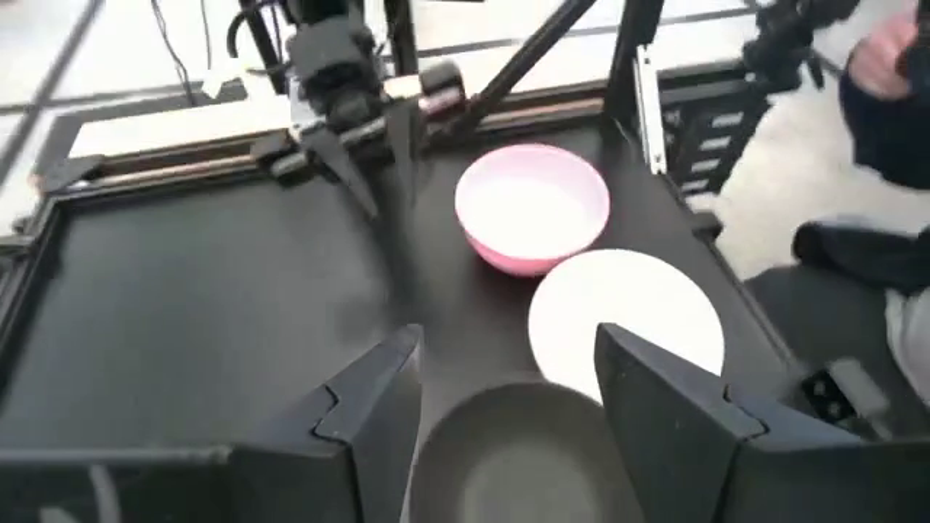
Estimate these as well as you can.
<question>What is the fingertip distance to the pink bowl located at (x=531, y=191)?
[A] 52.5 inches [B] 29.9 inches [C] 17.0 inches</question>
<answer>C</answer>
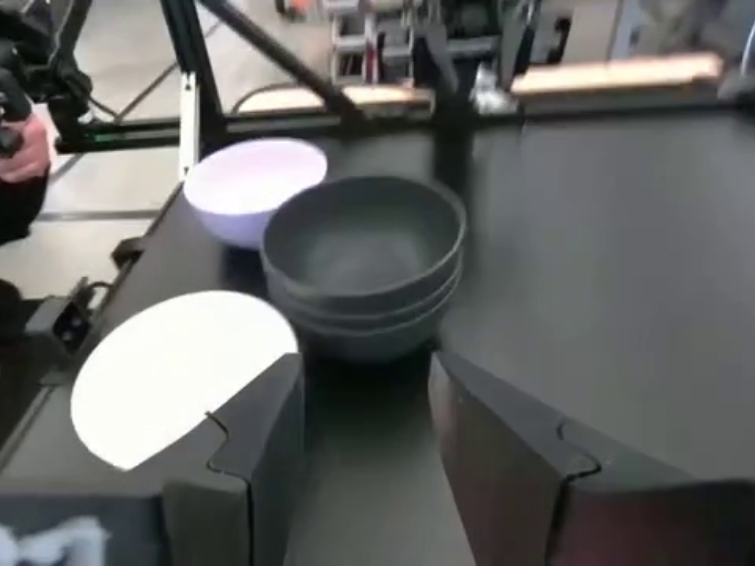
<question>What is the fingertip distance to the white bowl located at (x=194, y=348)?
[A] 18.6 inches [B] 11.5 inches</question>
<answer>B</answer>
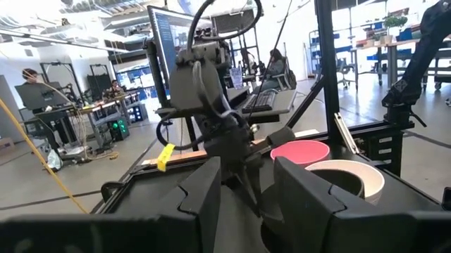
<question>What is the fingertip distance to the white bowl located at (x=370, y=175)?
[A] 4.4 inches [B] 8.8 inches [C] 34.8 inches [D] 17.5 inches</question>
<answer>D</answer>
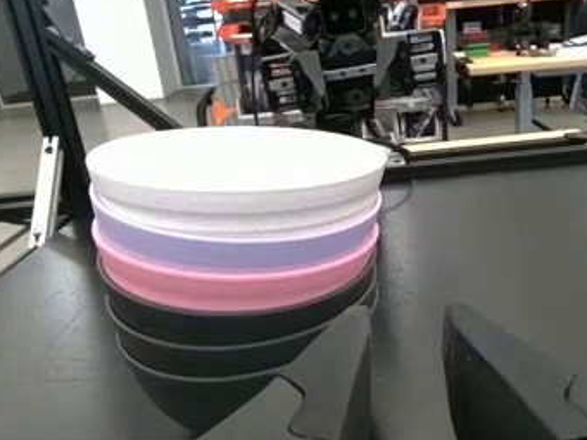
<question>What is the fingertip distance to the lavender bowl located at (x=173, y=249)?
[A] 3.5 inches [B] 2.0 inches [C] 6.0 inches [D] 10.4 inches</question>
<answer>C</answer>
